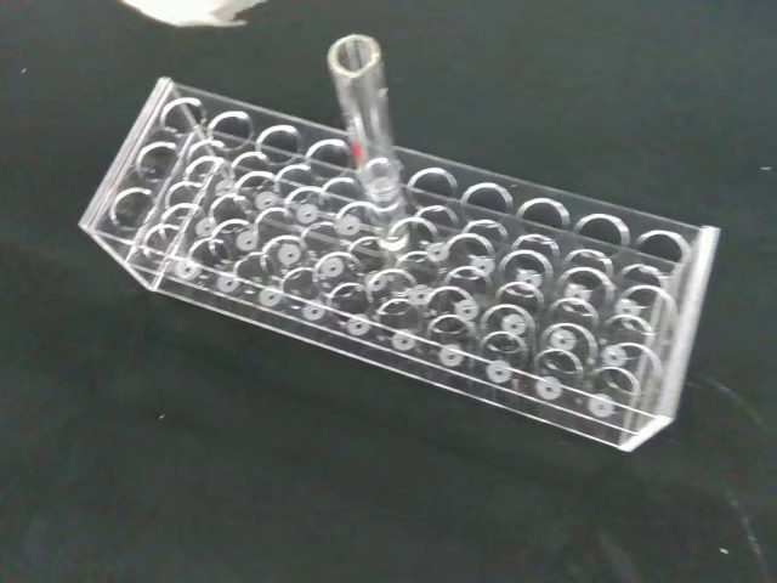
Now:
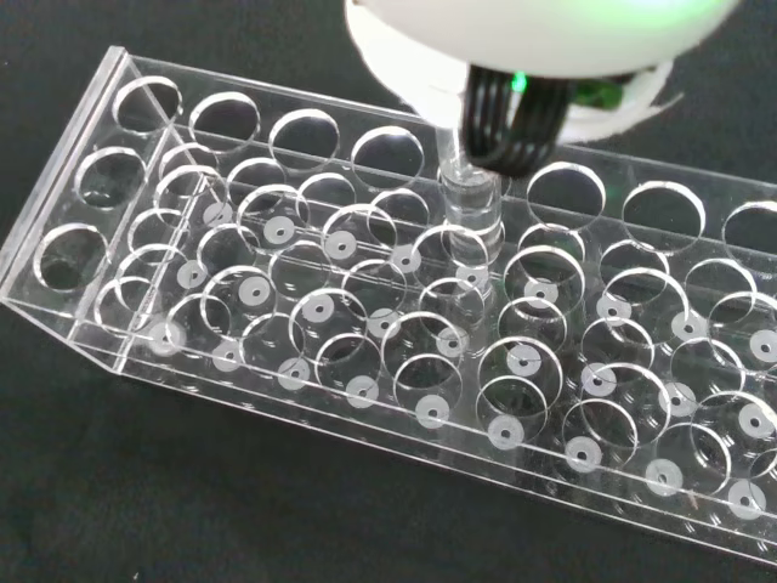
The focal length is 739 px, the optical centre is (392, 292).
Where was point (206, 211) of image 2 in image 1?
[217, 185]
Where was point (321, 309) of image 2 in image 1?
[291, 255]
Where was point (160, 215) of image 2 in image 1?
[187, 186]
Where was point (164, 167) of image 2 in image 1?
[191, 154]
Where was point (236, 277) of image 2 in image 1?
[234, 229]
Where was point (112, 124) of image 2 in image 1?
[160, 127]
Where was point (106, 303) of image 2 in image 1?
[150, 240]
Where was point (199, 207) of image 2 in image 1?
[213, 182]
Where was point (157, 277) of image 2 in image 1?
[184, 225]
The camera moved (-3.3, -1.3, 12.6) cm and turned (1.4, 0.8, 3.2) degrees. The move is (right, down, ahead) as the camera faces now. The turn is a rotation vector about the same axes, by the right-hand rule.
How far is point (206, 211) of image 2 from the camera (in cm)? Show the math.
Match in image 1: (217, 185)
Lens distortion: small
With the camera's turn undone = (217, 185) rotated by (-1.4, -0.8, -3.2) degrees = (201, 213)
Shift in x = 201 - 206 = -5 px, too small to triangulate
Depth: about 26.6 cm
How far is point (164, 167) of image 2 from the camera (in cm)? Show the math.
Match in image 1: (191, 154)
Lens distortion: small
With the camera's turn undone = (191, 154) rotated by (-1.4, -0.8, -3.2) degrees = (174, 184)
Shift in y = 184 - 167 = 17 px
Pixels from centre = 184 - 292 = -108 px
Depth = (focal length * move down - pixels from centre * move ahead) / shift = (739 * (-1.3) - (-108) * 12.6) / 17 = (-960.7 - (-1360.8)) / 17 = 400.1 / 17 = 23.5 cm
